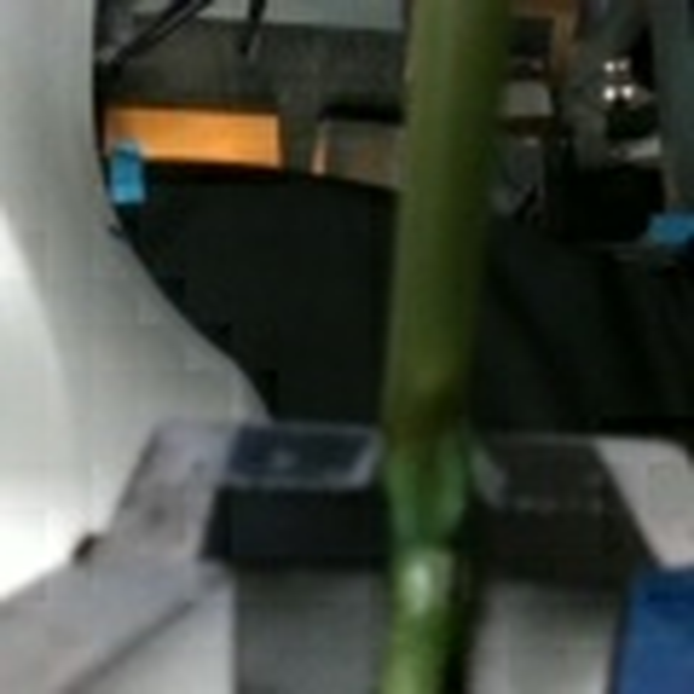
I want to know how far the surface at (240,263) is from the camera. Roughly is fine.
95 cm
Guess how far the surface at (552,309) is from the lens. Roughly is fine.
102 cm
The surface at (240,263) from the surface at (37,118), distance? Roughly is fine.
70 cm
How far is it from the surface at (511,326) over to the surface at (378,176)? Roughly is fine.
118 cm
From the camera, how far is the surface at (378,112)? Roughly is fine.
208 cm
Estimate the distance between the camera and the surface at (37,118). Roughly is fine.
25 cm
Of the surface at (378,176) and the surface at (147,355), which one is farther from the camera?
the surface at (378,176)
